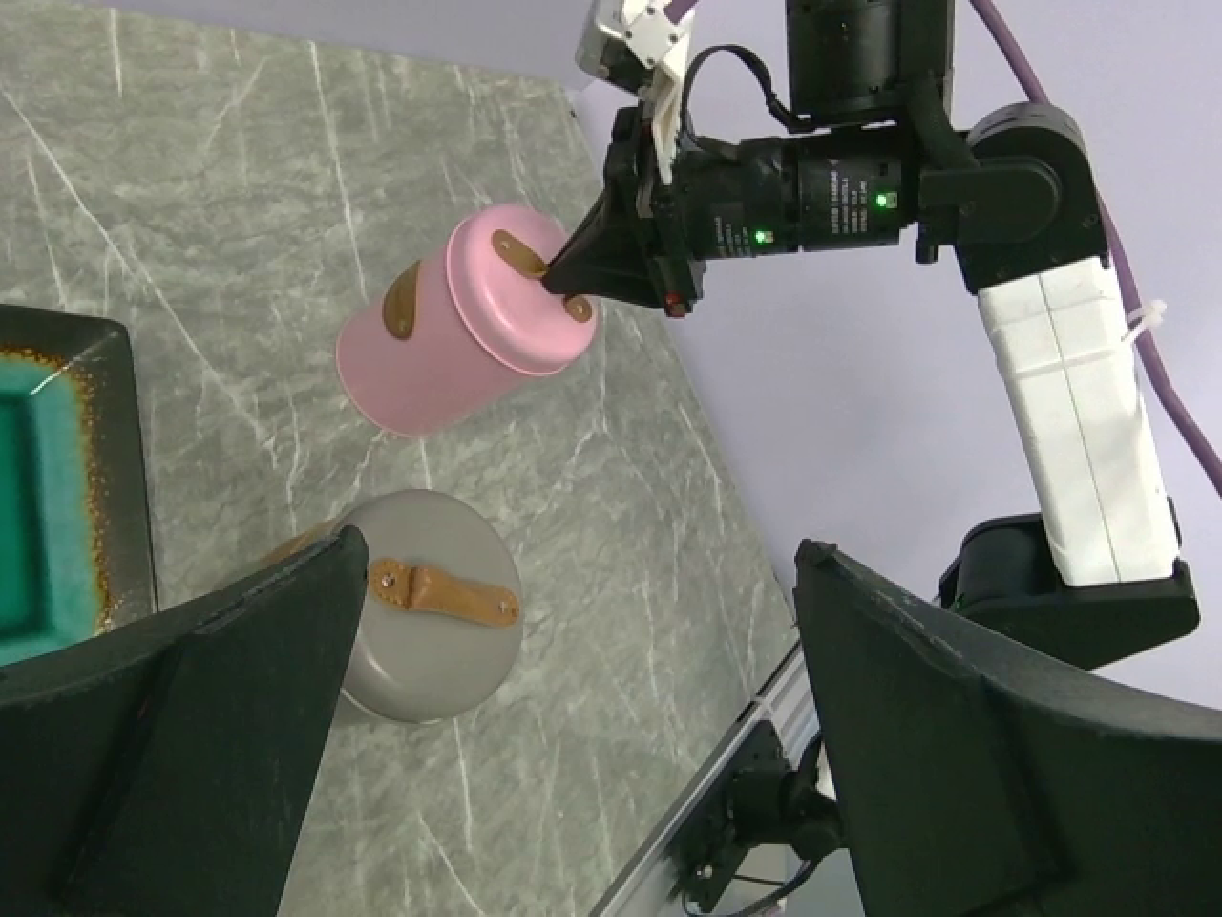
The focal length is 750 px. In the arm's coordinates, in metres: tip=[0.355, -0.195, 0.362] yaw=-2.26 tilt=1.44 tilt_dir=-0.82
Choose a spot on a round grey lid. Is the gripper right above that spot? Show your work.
Round grey lid: pixel (422, 667)
Where the gripper would land: (89, 731)
Offset right in the picture: about 0.082 m
Offset up in the picture: about 0.021 m
Picture right, in the arm's axes = (cos(yaw), sin(yaw)) = (cos(-2.26), sin(-2.26)) = (-0.636, -0.772)
Picture up, in the arm's axes = (-sin(yaw), cos(yaw)) = (0.772, -0.636)
Move = offset right * picture right + offset up * picture up = 0.082 * (-0.636, -0.772) + 0.021 * (0.772, -0.636) = (-0.036, -0.077) m
New position = tip + move = (0.355, -0.195) + (-0.036, -0.077) = (0.319, -0.272) m
Distance to move = sqrt((-0.036)^2 + (-0.077)^2) = 0.085 m
Lined up (within 0.02 m)? 0.085 >= 0.02, so no
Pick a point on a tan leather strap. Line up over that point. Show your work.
Tan leather strap: pixel (401, 297)
Where the gripper would land: (89, 731)
Offset right in the picture: about 0.072 m
Offset up in the picture: about 0.264 m
Picture right, in the arm's axes = (cos(yaw), sin(yaw)) = (cos(-2.26), sin(-2.26)) = (-0.636, -0.772)
Picture up, in the arm's axes = (-sin(yaw), cos(yaw)) = (0.772, -0.636)
Move = offset right * picture right + offset up * picture up = 0.072 * (-0.636, -0.772) + 0.264 * (0.772, -0.636) = (0.158, -0.223) m
New position = tip + move = (0.355, -0.195) + (0.158, -0.223) = (0.513, -0.418) m
Distance to move = sqrt(0.158^2 + (-0.223)^2) = 0.273 m
Lined up already (within 0.02 m)? 0.273 >= 0.02, so no
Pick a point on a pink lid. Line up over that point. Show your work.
Pink lid: pixel (520, 323)
Where the gripper would land: (89, 731)
Offset right in the picture: about 0.114 m
Offset up in the picture: about 0.228 m
Picture right, in the arm's axes = (cos(yaw), sin(yaw)) = (cos(-2.26), sin(-2.26)) = (-0.636, -0.772)
Picture up, in the arm's axes = (-sin(yaw), cos(yaw)) = (0.772, -0.636)
Move = offset right * picture right + offset up * picture up = 0.114 * (-0.636, -0.772) + 0.228 * (0.772, -0.636) = (0.104, -0.233) m
New position = tip + move = (0.355, -0.195) + (0.104, -0.233) = (0.459, -0.428) m
Distance to move = sqrt(0.104^2 + (-0.233)^2) = 0.255 m
Lined up already (within 0.02 m)? 0.255 >= 0.02, so no
